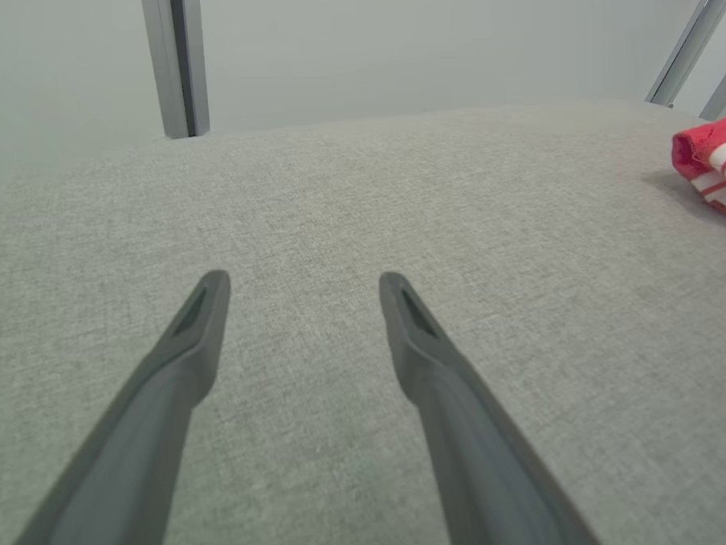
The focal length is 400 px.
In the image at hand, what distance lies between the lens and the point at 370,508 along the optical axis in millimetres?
104

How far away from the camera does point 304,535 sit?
0.097 meters

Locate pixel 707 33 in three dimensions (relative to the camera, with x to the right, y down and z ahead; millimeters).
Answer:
(733, -509, 862)

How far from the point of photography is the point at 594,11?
71.7 centimetres

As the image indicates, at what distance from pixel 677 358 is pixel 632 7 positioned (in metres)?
0.878

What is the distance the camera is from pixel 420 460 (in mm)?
115

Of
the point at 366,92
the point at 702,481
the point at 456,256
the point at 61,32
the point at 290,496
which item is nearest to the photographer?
the point at 290,496

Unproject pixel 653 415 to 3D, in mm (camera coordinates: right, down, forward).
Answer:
(96, 47, 140)

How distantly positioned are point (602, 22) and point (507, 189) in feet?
2.426

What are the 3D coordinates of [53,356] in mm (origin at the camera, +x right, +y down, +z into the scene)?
(-100, 28, 117)

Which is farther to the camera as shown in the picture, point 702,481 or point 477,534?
point 702,481

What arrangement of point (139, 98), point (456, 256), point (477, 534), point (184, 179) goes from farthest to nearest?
point (139, 98), point (184, 179), point (456, 256), point (477, 534)

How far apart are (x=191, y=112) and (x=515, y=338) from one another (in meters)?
0.523

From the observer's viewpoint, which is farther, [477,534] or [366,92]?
[366,92]

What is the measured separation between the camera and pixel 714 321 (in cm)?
18.1

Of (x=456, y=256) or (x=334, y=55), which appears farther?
(x=334, y=55)

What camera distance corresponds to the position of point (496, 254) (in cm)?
19.0

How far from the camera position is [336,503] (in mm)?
103

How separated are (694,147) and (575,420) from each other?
212 mm

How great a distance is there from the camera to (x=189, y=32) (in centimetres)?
44.3

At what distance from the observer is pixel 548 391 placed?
139 mm

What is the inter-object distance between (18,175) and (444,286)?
0.241 m

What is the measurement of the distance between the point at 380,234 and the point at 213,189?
0.093 metres
